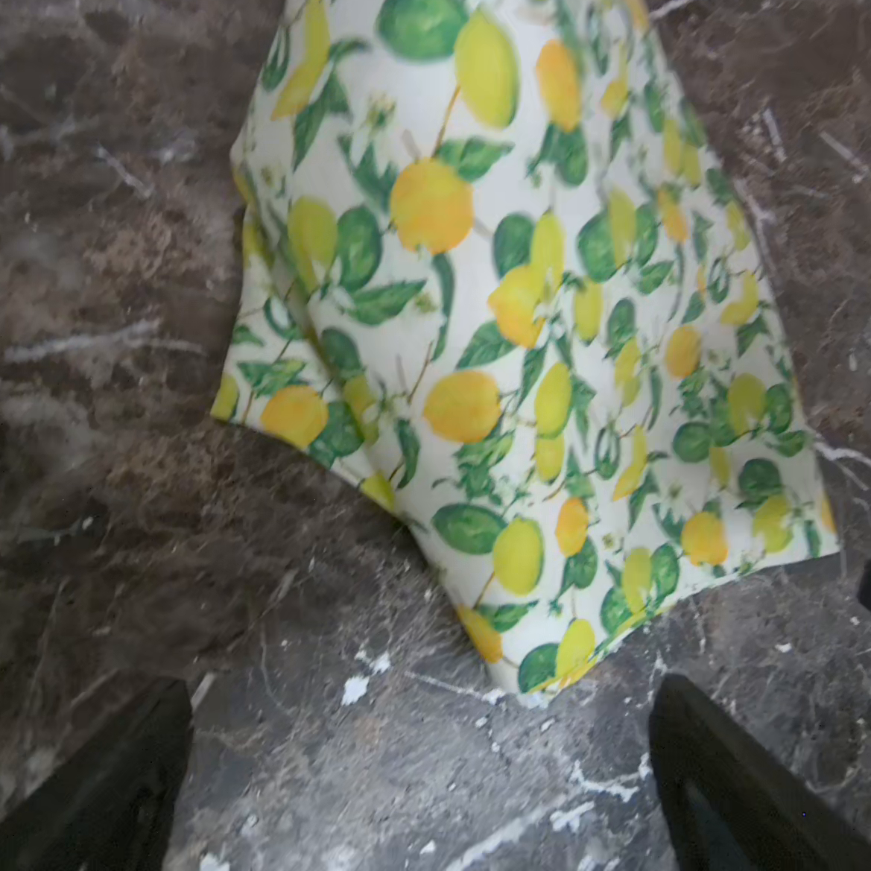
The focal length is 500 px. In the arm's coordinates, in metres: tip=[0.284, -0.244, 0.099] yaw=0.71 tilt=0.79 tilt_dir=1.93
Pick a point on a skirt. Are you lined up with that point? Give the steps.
Skirt: pixel (520, 325)
Spot straight below the gripper: (325, 644)
Error right in the picture ≈ 0.041 m
Error up in the picture ≈ 0.090 m
Picture right, in the arm's axes = (cos(yaw), sin(yaw)) = (cos(0.71), sin(0.71)) = (0.758, 0.652)
Picture up, in the arm's axes = (-sin(yaw), cos(yaw)) = (-0.652, 0.758)
Move = error right · picture right + error up · picture up = 0.041 · (0.758, 0.652) + 0.090 · (-0.652, 0.758) = (-0.028, 0.095) m
New position = tip + move = (0.284, -0.244) + (-0.028, 0.095) = (0.256, -0.149) m
Length of the move = √((-0.028)² + 0.095²) = 0.099 m
Lined up (within 0.02 m)? 0.099 ≥ 0.02, so no
